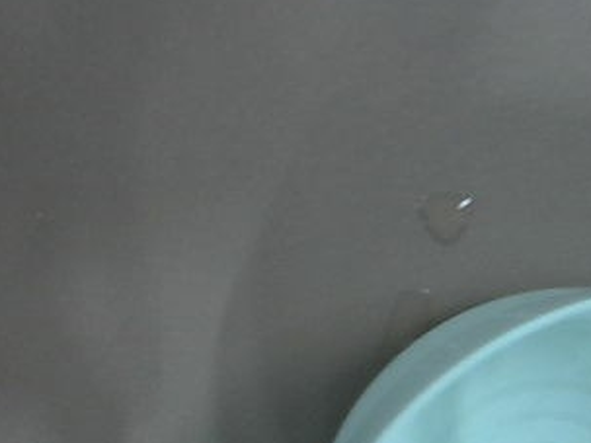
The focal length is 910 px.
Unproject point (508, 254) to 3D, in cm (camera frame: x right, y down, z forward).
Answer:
(4.5, 0.7, 19.1)

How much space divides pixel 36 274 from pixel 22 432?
3.3cm

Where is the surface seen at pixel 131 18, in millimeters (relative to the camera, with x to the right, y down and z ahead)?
(-31, -39, 173)

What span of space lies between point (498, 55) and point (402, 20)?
2.1cm

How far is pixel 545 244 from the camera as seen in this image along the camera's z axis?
192mm

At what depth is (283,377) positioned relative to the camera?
18.9 centimetres

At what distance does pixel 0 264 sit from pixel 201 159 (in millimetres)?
44

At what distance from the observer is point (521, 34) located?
0.18 metres

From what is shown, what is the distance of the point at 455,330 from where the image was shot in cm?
18.1

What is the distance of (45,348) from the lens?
0.18 m

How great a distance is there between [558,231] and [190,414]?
0.09 metres

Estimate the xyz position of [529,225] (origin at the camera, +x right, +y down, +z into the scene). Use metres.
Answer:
(0.049, 0.001, 0.191)

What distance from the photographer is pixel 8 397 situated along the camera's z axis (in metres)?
0.18

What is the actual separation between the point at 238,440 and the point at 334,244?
0.149 feet

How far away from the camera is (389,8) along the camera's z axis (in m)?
0.18

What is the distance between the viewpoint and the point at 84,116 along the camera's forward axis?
175 mm

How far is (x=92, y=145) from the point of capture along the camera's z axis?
0.18 meters

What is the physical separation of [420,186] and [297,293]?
0.110 feet
